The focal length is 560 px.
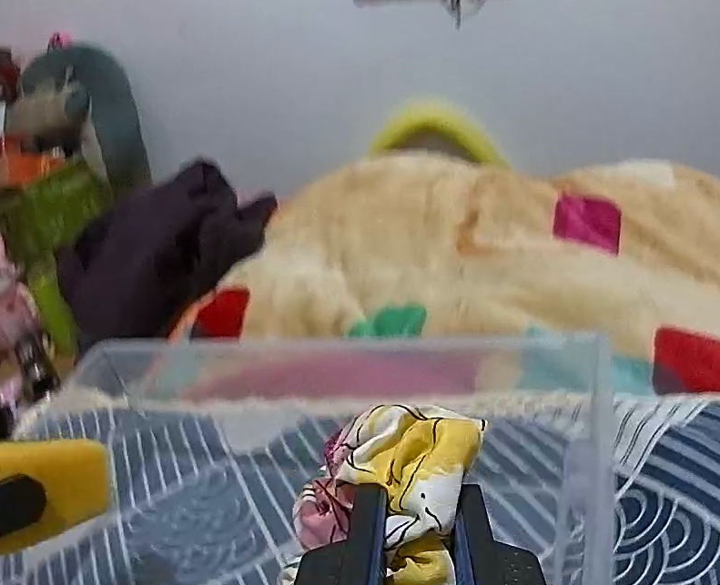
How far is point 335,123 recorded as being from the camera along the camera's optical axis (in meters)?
1.525

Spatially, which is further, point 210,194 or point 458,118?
point 458,118

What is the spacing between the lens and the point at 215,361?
0.834 ft

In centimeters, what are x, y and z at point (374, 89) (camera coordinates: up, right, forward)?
(54.7, 3.1, 144.7)

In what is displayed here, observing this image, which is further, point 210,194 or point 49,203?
point 49,203

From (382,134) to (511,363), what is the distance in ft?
4.494

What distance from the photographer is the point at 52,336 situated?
97.7 cm

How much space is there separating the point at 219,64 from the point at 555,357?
1.562 metres

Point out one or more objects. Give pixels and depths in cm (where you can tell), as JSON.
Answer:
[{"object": "bin", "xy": [596, 455]}, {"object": "blanket-covered bed", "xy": [518, 256], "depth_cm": 60.4}, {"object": "sponge", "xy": [62, 469], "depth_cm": 18.1}, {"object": "floral fabric scrunchie", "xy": [404, 455], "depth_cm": 11.8}]

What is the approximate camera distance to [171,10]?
1452mm

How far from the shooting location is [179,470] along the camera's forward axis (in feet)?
0.949

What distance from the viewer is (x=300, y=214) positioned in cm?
79.5

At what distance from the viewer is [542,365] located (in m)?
0.203

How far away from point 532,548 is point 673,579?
5.9 centimetres

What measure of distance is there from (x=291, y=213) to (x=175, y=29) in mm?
1058

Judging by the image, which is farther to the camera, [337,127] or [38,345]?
[337,127]

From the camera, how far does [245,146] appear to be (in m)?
1.627

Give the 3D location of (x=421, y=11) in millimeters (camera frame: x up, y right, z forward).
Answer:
(721, 141, 1303)
